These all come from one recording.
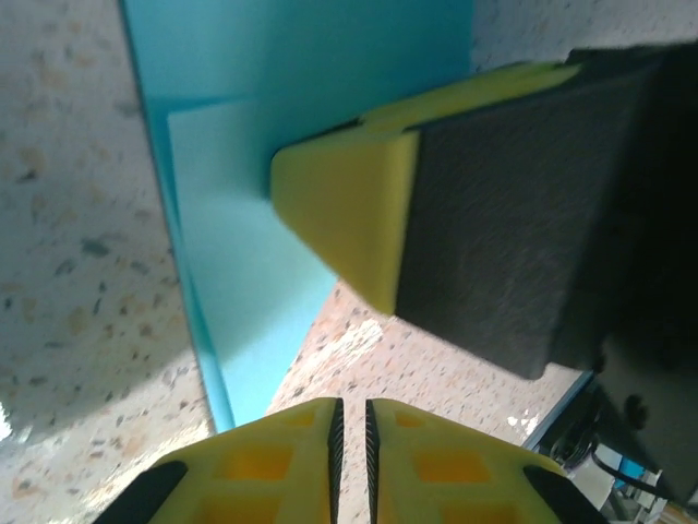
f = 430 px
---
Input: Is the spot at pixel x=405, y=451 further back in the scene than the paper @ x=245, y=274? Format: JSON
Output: {"answer": false}
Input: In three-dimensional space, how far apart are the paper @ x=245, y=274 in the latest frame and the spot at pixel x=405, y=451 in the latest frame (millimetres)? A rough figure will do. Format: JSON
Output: {"answer_mm": 58}
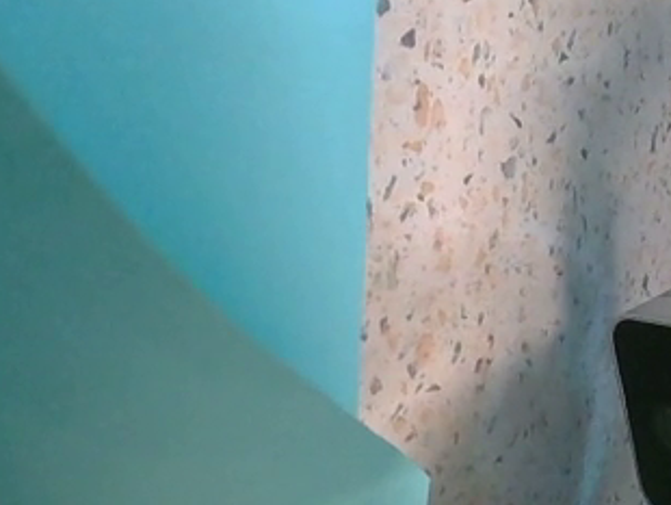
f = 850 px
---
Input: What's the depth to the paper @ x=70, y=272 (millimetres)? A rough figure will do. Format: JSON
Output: {"answer_mm": 75}
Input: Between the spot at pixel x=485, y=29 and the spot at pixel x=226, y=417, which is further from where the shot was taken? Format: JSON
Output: {"answer": "spot at pixel x=485, y=29"}
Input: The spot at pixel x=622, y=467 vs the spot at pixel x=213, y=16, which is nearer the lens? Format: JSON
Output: {"answer": "spot at pixel x=213, y=16"}
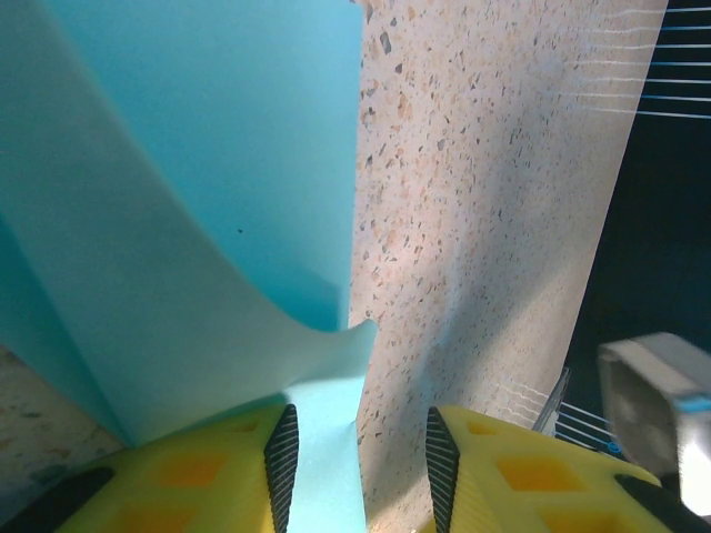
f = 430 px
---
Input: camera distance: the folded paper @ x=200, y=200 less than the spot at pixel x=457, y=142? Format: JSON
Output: {"answer": true}
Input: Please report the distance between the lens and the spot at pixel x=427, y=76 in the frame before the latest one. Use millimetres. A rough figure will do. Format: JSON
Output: {"answer_mm": 114}
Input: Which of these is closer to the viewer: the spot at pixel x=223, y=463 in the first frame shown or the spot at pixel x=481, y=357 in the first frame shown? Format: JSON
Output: {"answer": "spot at pixel x=223, y=463 in the first frame shown"}
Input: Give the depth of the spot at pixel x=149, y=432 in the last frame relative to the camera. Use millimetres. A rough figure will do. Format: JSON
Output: {"answer_mm": 69}
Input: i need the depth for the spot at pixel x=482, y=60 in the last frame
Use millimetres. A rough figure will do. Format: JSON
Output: {"answer_mm": 134}
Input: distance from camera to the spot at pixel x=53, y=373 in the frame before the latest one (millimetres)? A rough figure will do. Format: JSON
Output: {"answer_mm": 73}
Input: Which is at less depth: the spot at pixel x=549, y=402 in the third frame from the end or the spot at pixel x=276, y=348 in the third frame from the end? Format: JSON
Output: {"answer": "spot at pixel x=276, y=348 in the third frame from the end"}
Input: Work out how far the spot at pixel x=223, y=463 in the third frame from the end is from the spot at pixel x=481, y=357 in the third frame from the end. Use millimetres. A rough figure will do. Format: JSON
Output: {"answer_mm": 51}
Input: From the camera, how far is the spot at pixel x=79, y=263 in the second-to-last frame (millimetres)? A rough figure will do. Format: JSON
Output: {"answer_mm": 75}
